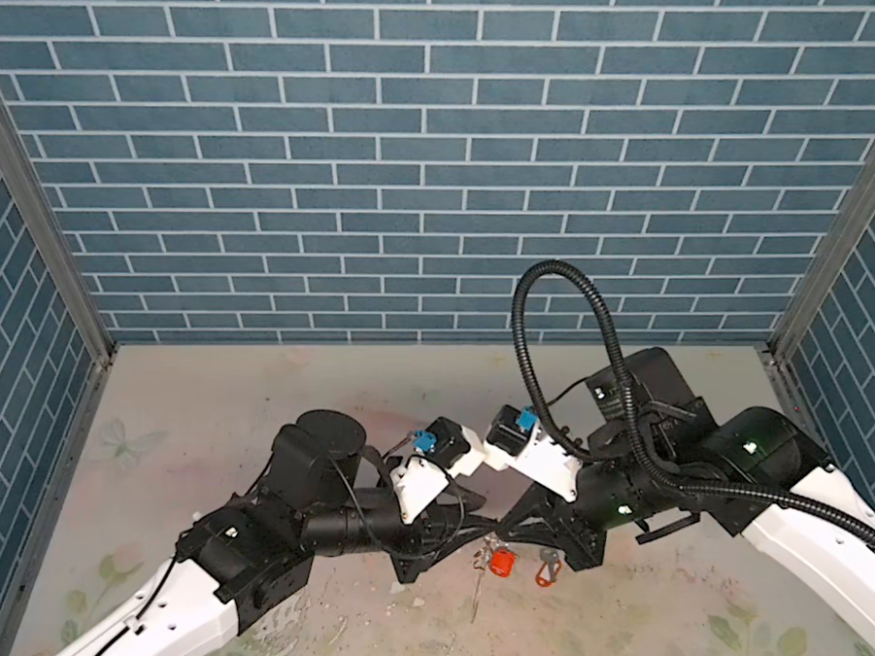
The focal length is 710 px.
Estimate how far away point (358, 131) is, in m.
0.970
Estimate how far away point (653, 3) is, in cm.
84.4
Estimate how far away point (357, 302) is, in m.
1.203
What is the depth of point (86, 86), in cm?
91.8
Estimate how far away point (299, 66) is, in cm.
90.3
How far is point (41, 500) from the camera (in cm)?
109.0
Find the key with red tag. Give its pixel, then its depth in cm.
(547, 575), 95.7 cm
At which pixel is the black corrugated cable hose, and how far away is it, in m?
(689, 488), 0.503 m
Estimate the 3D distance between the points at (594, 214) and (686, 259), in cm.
18.3
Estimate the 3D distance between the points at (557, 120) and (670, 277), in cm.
35.1
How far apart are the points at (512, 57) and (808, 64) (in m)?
0.377
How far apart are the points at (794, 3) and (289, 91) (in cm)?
62.1
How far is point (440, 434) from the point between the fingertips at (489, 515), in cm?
14.0
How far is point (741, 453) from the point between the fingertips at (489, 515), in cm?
25.9
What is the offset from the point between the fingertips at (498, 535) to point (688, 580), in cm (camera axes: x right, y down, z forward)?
28.5, 10.8, 26.8
